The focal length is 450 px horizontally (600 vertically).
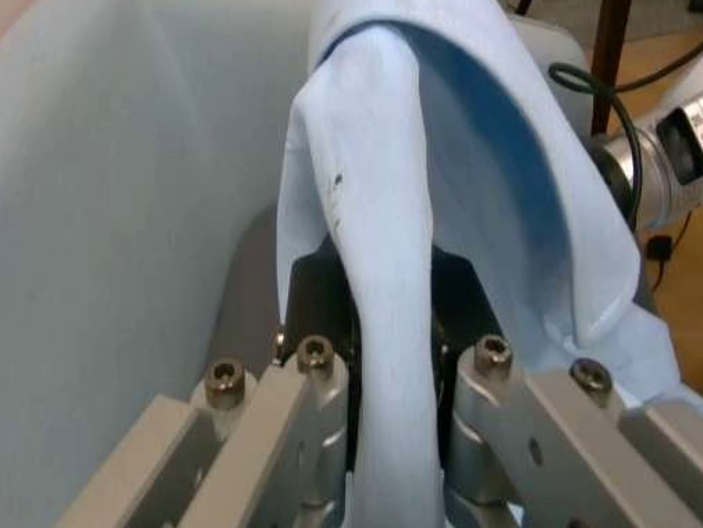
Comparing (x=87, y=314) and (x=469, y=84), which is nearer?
(x=469, y=84)

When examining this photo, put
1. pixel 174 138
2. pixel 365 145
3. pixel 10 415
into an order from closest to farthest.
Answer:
pixel 365 145 < pixel 10 415 < pixel 174 138

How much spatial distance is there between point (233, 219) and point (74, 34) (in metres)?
0.332

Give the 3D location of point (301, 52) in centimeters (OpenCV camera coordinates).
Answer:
(-7.5, -23.5, 66.1)

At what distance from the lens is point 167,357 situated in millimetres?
621

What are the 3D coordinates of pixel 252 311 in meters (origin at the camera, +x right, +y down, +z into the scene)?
(-0.165, 0.058, 0.739)

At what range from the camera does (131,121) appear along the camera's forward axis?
22.87 inches

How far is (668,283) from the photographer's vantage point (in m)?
1.025

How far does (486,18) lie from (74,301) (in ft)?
1.635

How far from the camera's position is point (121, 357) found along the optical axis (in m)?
0.541

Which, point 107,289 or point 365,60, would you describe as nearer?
point 365,60

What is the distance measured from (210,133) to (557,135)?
2.157 ft

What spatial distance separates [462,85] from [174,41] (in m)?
0.620

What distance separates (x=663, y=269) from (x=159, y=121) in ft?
3.509

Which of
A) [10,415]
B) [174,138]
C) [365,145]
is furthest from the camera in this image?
[174,138]

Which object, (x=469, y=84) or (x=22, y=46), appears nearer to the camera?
(x=469, y=84)

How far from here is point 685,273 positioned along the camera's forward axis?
3.373 ft

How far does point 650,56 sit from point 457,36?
153.8cm

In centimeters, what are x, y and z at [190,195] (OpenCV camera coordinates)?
(-25.3, -8.0, 69.0)

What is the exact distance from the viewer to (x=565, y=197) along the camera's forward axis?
138 millimetres

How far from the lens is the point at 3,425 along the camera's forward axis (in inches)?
15.63

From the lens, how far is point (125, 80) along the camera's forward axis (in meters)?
0.576

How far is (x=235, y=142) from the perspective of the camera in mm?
736
